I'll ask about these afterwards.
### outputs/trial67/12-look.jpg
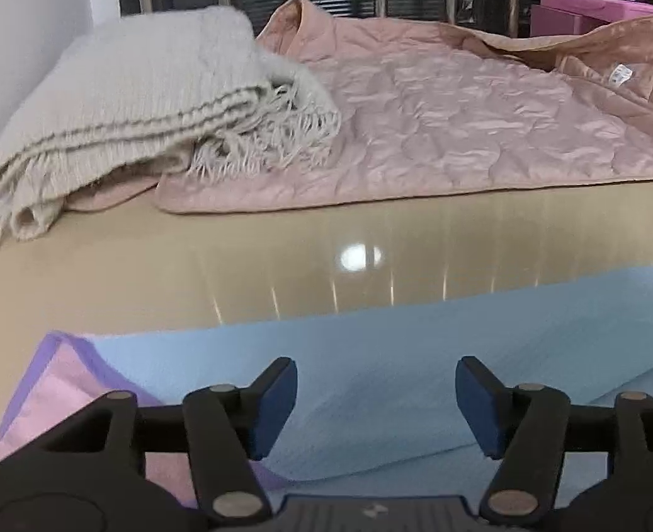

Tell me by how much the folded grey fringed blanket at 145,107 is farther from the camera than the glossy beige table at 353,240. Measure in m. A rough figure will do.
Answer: 0.06
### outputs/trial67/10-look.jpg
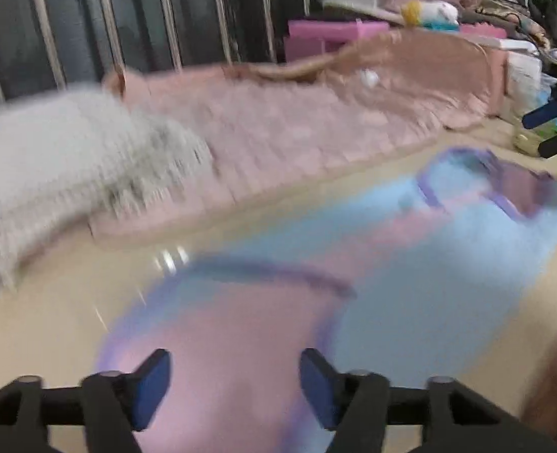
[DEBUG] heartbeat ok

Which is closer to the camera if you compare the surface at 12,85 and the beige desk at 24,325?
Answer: beige desk at 24,325
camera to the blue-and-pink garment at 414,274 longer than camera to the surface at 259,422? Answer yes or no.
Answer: yes
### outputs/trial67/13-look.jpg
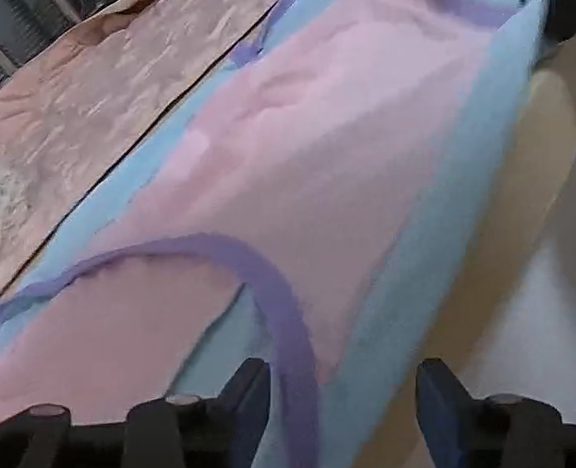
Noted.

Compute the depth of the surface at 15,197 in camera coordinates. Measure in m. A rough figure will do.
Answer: 0.47
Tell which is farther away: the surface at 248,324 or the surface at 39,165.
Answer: surface at 39,165
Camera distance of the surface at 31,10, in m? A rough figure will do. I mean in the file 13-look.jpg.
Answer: 0.88
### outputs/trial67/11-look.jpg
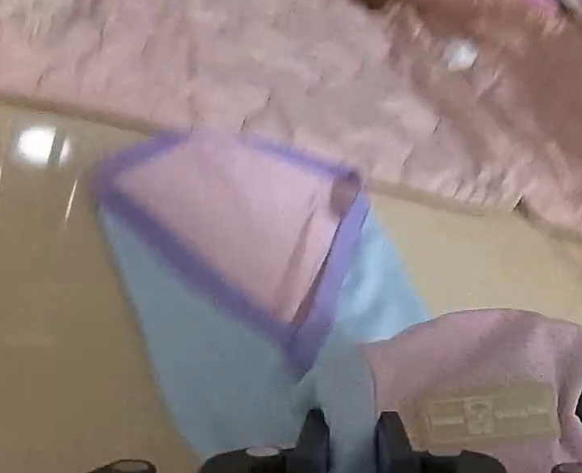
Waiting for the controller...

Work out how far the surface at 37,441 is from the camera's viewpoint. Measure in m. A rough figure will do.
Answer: 0.17
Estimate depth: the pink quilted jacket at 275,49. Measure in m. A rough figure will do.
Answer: 0.45
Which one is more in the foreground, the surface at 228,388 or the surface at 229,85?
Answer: surface at 228,388
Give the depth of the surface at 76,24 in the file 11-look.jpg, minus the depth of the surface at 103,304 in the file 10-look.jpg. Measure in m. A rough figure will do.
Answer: 0.09
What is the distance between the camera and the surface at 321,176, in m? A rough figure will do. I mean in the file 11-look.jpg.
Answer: 0.36
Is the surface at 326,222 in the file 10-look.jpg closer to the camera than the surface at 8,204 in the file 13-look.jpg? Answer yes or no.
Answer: yes
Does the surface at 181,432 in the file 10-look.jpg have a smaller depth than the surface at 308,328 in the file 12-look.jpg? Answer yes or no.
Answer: yes
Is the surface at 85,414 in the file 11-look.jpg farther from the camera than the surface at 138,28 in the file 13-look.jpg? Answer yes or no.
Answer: no
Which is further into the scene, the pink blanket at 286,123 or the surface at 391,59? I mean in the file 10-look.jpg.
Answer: surface at 391,59
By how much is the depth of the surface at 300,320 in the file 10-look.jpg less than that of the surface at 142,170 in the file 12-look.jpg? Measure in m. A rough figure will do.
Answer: 0.16
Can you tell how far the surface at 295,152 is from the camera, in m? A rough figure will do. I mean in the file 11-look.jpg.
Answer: 0.36
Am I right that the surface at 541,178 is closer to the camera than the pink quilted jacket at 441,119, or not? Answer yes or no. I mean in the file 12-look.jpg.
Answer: yes
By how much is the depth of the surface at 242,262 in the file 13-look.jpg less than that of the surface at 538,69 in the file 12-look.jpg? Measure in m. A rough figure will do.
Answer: 0.36
